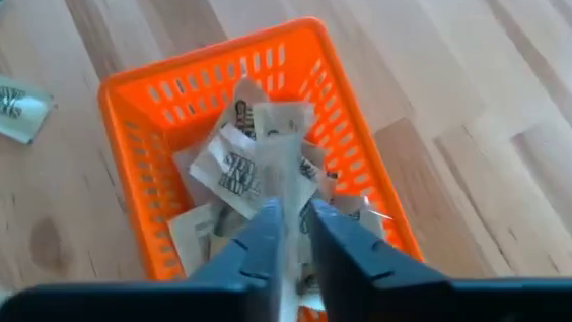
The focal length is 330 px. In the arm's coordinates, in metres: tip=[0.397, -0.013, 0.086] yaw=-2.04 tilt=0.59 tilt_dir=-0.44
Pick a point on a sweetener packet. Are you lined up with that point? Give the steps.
Sweetener packet: at (192, 224)
Spot straight below the gripper: (287, 221)
Error right in the picture ≈ -0.049 m
Error up in the picture ≈ -0.003 m
Picture right, in the arm's axes = (cos(yaw), sin(yaw)) = (cos(-2.04), sin(-2.04)) = (-0.452, -0.892)
Picture up, in the arm's axes = (-sin(yaw), cos(yaw)) = (0.892, -0.452)
Move = error right × picture right + error up × picture up = -0.049 × (-0.452, -0.892) + (-0.003) × (0.892, -0.452) = (0.019, 0.045) m
Goal = tip + move = (0.397, -0.013) + (0.019, 0.045) = (0.416, 0.032) m
Length of the move = √(0.019² + 0.045²) = 0.049 m
Lined up (within 0.02 m)? 0.049 ≥ 0.02, so no
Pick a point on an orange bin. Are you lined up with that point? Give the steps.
Orange bin: at (164, 99)
Spot straight below the gripper: (287, 221)
Error right in the picture ≈ -0.067 m
Error up in the picture ≈ 0.063 m
Picture right, in the arm's axes = (cos(yaw), sin(yaw)) = (cos(-2.04), sin(-2.04)) = (-0.452, -0.892)
Picture up, in the arm's axes = (-sin(yaw), cos(yaw)) = (0.892, -0.452)
Move = error right × picture right + error up × picture up = -0.067 × (-0.452, -0.892) + 0.063 × (0.892, -0.452) = (0.086, 0.031) m
Goal = tip + move = (0.397, -0.013) + (0.086, 0.031) = (0.483, 0.018) m
Length of the move = √(0.086² + 0.031²) = 0.091 m
Lined up (within 0.02 m)? 0.091 ≥ 0.02, so no
